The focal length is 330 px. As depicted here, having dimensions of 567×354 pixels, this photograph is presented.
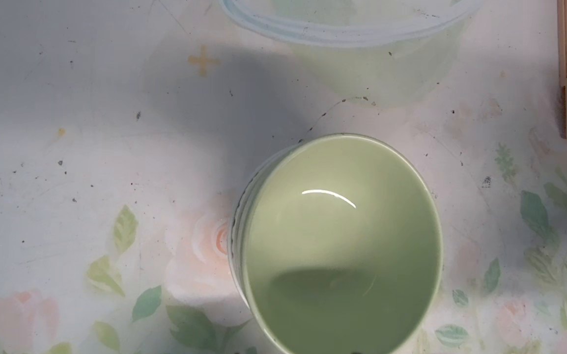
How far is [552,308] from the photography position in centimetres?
33.4

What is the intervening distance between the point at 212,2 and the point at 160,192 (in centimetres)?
14.6

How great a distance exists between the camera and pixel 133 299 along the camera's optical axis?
24.7 centimetres

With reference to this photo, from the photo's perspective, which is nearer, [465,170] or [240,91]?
[240,91]

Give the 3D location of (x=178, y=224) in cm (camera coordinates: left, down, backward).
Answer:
(8.0, 3.4, -25.5)

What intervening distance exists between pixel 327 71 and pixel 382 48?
2.34 inches

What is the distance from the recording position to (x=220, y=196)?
262 millimetres

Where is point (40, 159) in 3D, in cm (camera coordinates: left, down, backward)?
(16.9, -1.2, -23.6)

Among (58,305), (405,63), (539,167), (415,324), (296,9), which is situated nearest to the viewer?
(415,324)

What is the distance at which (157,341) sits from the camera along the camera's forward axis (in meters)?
0.250

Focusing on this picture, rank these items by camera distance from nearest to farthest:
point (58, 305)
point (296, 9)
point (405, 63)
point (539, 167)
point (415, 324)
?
point (415, 324), point (58, 305), point (296, 9), point (405, 63), point (539, 167)

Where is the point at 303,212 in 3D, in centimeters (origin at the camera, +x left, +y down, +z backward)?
(-1.6, 2.7, -26.6)

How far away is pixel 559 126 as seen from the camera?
0.344m

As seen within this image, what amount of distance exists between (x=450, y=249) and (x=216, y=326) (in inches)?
8.65

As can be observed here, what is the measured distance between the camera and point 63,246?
238mm

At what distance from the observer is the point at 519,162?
0.330 m

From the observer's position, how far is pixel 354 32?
292mm

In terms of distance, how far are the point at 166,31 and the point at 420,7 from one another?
9.12 inches

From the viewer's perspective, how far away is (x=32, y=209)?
23.4cm

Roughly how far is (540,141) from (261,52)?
0.985ft

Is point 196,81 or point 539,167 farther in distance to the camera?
point 539,167

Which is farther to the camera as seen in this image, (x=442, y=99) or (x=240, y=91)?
(x=442, y=99)

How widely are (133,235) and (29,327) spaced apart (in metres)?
0.085
